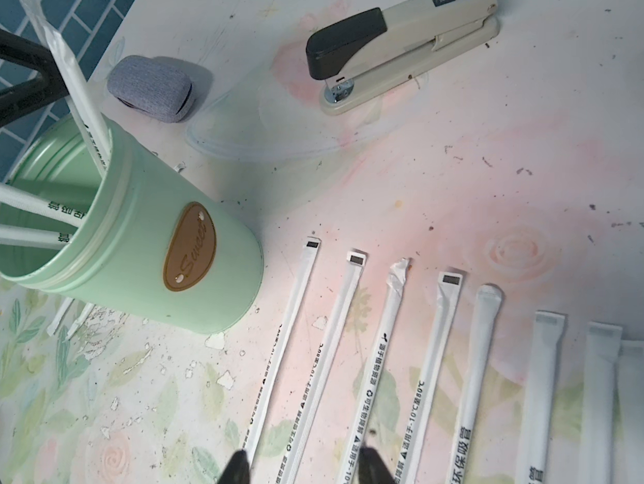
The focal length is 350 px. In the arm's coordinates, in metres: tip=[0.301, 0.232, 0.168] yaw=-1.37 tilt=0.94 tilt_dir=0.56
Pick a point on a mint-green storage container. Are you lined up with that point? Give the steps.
Mint-green storage container: pixel (136, 243)
Where the gripper would land, going straight down: (400, 440)
Gap right in the image ≈ -0.111 m
Gap up in the image ≈ 0.095 m
Image right, in the arm's axes = (cos(yaw), sin(yaw)) = (cos(-1.37), sin(-1.37)) = (0.199, -0.980)
Image up, in the arm's axes = (-sin(yaw), cos(yaw)) = (0.980, 0.199)
Move = gap right * image right + gap up * image up = -0.111 * (0.199, -0.980) + 0.095 * (0.980, 0.199) = (0.071, 0.128) m
Goal = tip + move = (0.301, 0.232) + (0.071, 0.128) = (0.372, 0.360) m
Length of the move = sqrt(0.071^2 + 0.128^2) = 0.146 m
Lined up (within 0.02 m)? 0.146 >= 0.02, so no
